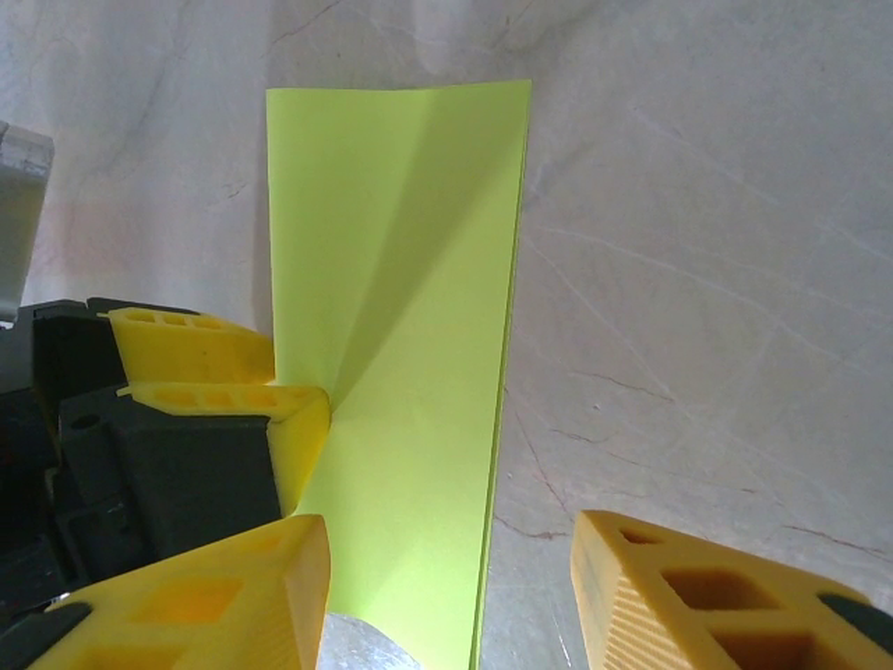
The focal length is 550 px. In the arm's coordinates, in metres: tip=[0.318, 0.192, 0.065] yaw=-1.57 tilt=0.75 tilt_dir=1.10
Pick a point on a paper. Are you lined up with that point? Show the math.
Paper: pixel (395, 184)
Spot straight below the gripper: (592, 452)
Error right in the picture ≈ -0.063 m
Error up in the picture ≈ 0.069 m
Picture right, in the arm's axes = (cos(yaw), sin(yaw)) = (cos(-1.57), sin(-1.57)) = (0.001, -1.000)
Picture up, in the arm's axes = (-sin(yaw), cos(yaw)) = (1.000, 0.001)
Move = error right × picture right + error up × picture up = -0.063 × (0.001, -1.000) + 0.069 × (1.000, 0.001) = (0.069, 0.063) m
New position = tip + move = (0.318, 0.192) + (0.069, 0.063) = (0.387, 0.255) m
Distance to move = √(0.069² + 0.063²) = 0.093 m
Lined up (within 0.02 m)? 0.093 ≥ 0.02, so no
